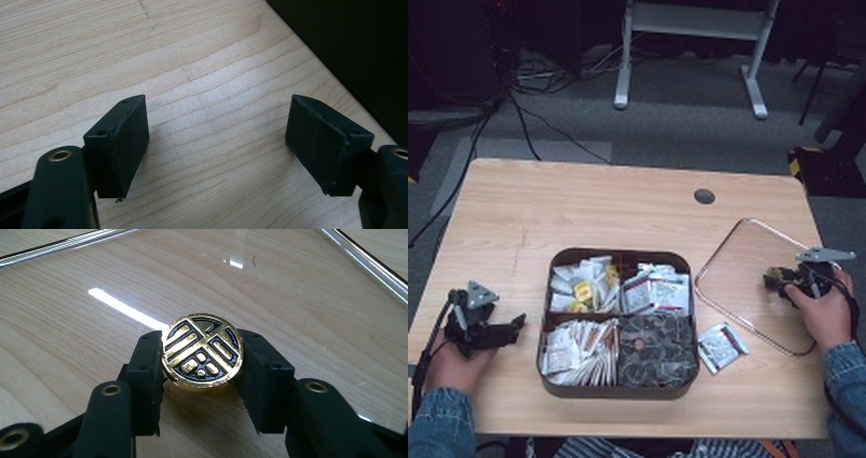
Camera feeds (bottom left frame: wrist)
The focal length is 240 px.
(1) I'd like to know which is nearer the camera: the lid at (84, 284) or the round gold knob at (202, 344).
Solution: round gold knob
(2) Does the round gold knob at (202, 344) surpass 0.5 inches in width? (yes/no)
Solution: yes
